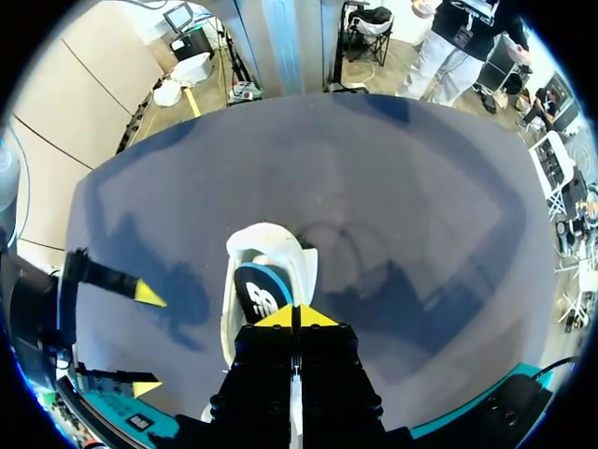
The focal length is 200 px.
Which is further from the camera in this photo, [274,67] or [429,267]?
[274,67]

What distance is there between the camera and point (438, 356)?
19.7cm

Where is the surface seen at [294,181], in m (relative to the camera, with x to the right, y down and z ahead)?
(-0.004, -0.067, 0.277)

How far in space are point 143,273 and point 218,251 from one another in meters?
0.17

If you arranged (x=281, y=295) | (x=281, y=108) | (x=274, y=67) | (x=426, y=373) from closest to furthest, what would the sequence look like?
(x=281, y=295)
(x=426, y=373)
(x=281, y=108)
(x=274, y=67)

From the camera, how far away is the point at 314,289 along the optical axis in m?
0.24

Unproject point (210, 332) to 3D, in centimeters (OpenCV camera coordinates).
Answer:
(-12.7, 15.1, 24.1)

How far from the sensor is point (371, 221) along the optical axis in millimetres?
254

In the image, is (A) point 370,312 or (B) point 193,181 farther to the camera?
(B) point 193,181

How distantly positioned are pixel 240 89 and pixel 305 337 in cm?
114.4

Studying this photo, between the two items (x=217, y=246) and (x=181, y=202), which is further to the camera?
(x=181, y=202)

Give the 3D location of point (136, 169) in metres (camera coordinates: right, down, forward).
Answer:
(-0.367, -0.136, 0.326)

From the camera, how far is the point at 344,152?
28.0 centimetres

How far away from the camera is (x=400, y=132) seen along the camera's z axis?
280 mm

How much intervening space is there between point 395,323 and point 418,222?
14.5 centimetres

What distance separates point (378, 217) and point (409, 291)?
4.39 inches

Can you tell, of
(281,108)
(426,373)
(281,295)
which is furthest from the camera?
(281,108)

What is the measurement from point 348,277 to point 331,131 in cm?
22.5

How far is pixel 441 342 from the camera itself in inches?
7.96

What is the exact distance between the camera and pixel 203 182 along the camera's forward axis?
0.961ft

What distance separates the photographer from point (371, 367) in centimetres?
21.0

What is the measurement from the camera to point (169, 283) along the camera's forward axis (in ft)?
0.86

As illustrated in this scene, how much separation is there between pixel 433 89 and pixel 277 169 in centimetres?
143.0
